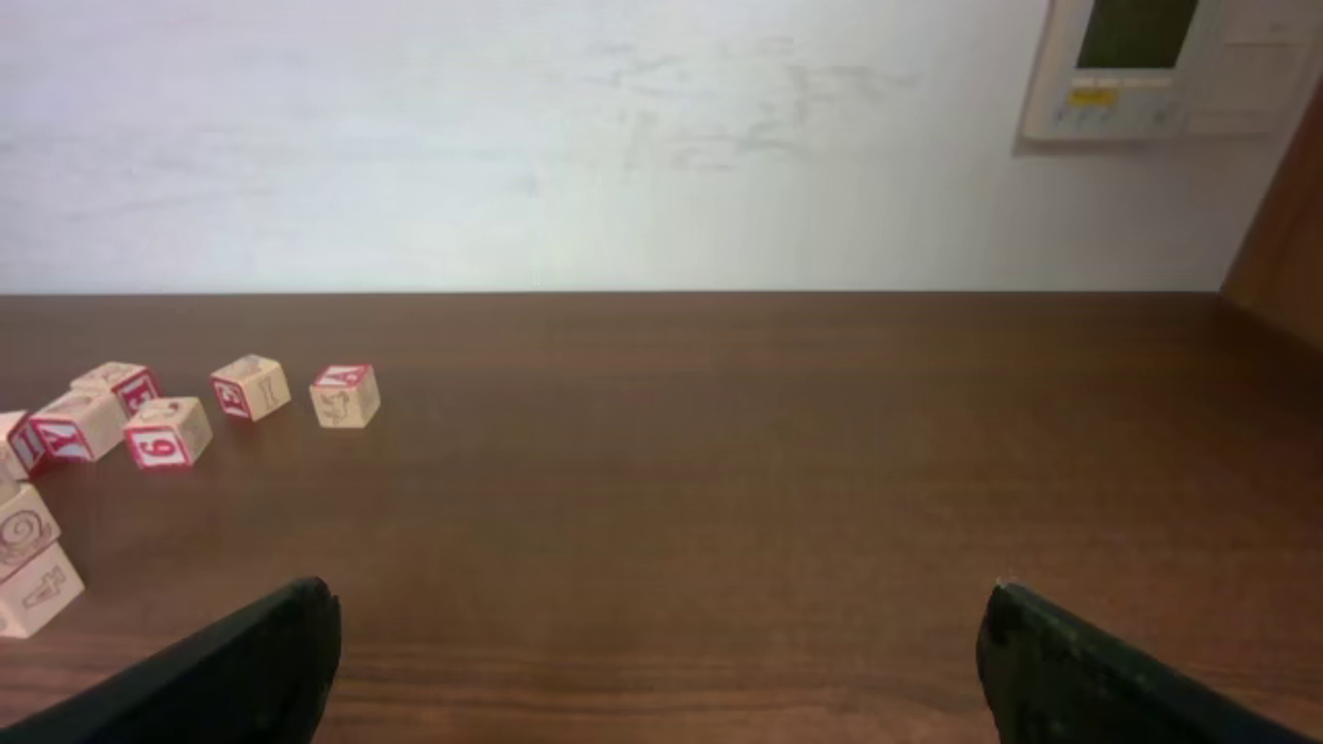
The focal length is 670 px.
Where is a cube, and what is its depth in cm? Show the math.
Position in the image: (346, 395)
Edge pixels: (345, 364), (345, 426)
Apparent size = 426 - 364 = 62 px
Actual size ≈ 4.0 cm
Depth = focal length * actual size / apparent size = 670 * 4.0 / 62 = 43.2 cm
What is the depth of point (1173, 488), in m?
0.386
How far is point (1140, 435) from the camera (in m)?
0.434
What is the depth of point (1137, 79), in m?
0.540
